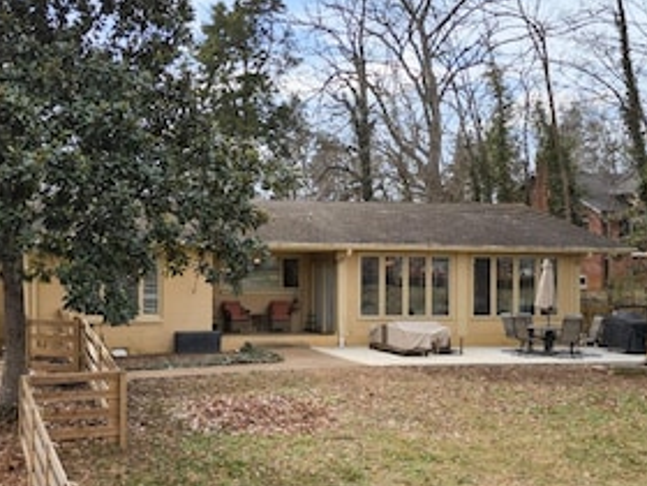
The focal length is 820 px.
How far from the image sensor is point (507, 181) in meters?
37.1

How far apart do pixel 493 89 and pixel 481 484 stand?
1151 inches

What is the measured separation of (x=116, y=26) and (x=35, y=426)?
6.57 meters

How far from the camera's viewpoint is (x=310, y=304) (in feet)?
72.9

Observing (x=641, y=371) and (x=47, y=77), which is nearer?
(x=47, y=77)

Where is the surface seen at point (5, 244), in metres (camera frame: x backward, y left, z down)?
(-10.78, 4.32, 0.02)

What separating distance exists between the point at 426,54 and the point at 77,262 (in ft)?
79.5

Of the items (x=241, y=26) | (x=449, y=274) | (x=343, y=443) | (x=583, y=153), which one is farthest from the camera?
(x=583, y=153)

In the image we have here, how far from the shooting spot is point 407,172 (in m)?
35.1

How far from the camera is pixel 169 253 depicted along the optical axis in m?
12.8

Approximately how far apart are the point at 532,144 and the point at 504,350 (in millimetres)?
20698

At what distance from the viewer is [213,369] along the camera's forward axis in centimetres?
1647

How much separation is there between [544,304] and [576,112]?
20890mm

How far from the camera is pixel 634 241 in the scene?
3596 cm

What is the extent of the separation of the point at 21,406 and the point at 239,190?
15.2 ft

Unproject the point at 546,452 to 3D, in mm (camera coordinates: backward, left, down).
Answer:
(-11367, -2970, 2836)

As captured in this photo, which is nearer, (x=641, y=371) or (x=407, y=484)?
(x=407, y=484)

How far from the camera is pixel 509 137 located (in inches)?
1481

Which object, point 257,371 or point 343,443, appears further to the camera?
point 257,371

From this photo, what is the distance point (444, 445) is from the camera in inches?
451

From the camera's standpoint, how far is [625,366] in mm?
17483

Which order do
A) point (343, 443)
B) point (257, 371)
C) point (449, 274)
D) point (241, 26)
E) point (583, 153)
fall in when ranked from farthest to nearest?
point (583, 153)
point (241, 26)
point (449, 274)
point (257, 371)
point (343, 443)

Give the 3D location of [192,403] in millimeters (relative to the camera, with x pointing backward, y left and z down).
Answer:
(-13305, 2167, 2654)
